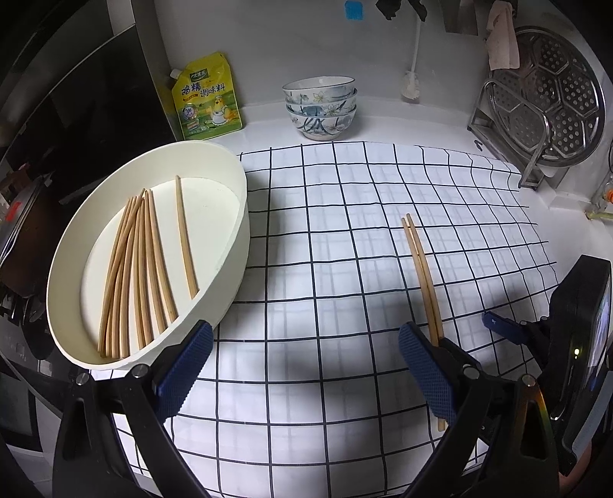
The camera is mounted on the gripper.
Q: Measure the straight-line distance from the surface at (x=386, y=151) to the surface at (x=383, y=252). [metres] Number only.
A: 0.174
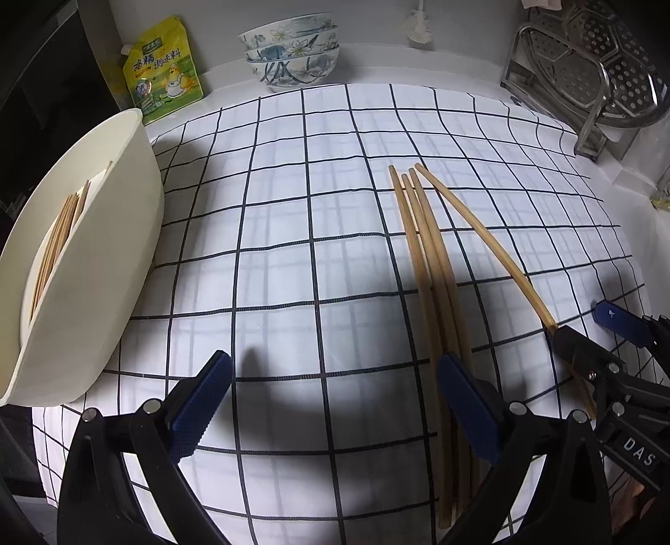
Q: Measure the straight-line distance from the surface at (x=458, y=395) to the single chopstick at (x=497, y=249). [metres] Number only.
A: 0.109
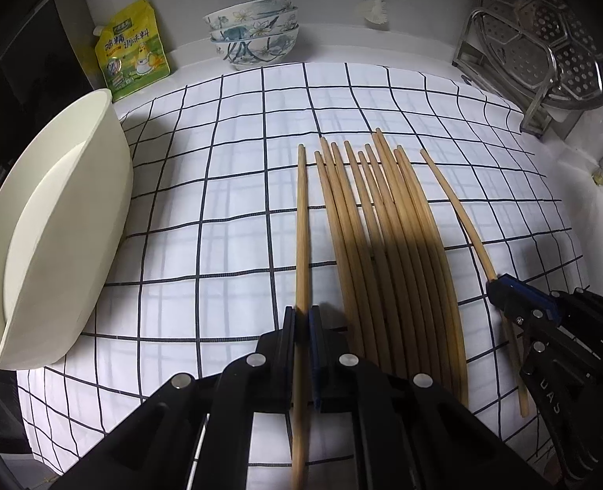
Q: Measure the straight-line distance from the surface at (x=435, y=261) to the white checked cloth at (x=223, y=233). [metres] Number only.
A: 0.139
